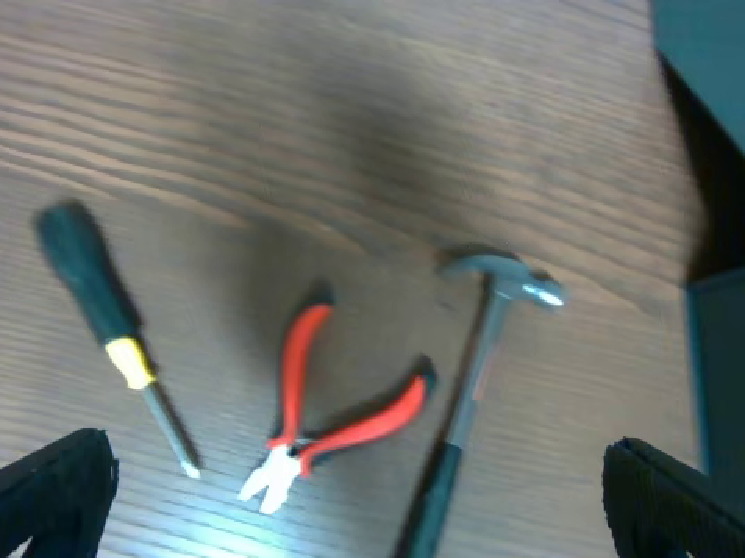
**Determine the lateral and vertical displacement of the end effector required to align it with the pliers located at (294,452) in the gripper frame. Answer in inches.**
Left: 1.3 in and down: 4.3 in.

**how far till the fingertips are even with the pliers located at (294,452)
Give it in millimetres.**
113 mm.

